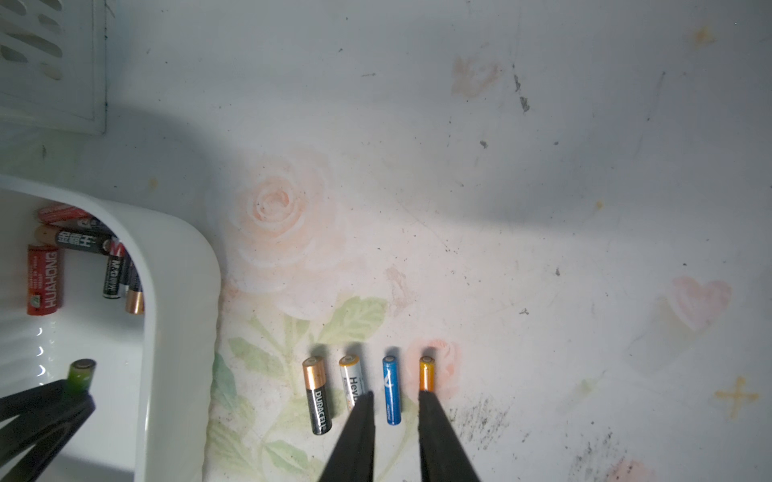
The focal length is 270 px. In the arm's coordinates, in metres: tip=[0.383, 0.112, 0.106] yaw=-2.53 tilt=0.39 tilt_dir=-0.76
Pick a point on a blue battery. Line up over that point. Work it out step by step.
Blue battery: pixel (390, 360)
Where the gripper would land: (400, 313)
Gap right in the image ≈ -0.006 m
Gap up in the image ≈ -0.028 m
Image right, in the arm's axes = (cos(yaw), sin(yaw)) = (cos(-2.53), sin(-2.53)) = (-0.819, -0.574)
Image up, in the arm's axes = (-sin(yaw), cos(yaw)) = (0.574, -0.819)
Move = gap right × image right + gap up × image up = -0.006 × (-0.819, -0.574) + (-0.028) × (0.574, -0.819) = (-0.011, 0.026) m
New position = tip + move = (0.383, 0.112) + (-0.011, 0.026) = (0.372, 0.138) m
Distance to move = √((-0.011)² + 0.026²) = 0.028 m
Already lined up (within 0.02 m)? 0.028 ≥ 0.02, so no
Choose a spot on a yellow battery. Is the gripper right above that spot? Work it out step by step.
Yellow battery: pixel (427, 362)
Where the gripper would land: (400, 313)
Gap right in the image ≈ 0.019 m
Gap up in the image ≈ -0.029 m
Image right, in the arm's axes = (cos(yaw), sin(yaw)) = (cos(-2.53), sin(-2.53)) = (-0.819, -0.574)
Image up, in the arm's axes = (-sin(yaw), cos(yaw)) = (0.574, -0.819)
Move = gap right × image right + gap up × image up = 0.019 × (-0.819, -0.574) + (-0.029) × (0.574, -0.819) = (-0.032, 0.013) m
New position = tip + move = (0.383, 0.112) + (-0.032, 0.013) = (0.351, 0.125) m
Distance to move = √((-0.032)² + 0.013²) = 0.035 m
Lined up (within 0.02 m)? 0.035 ≥ 0.02, so no
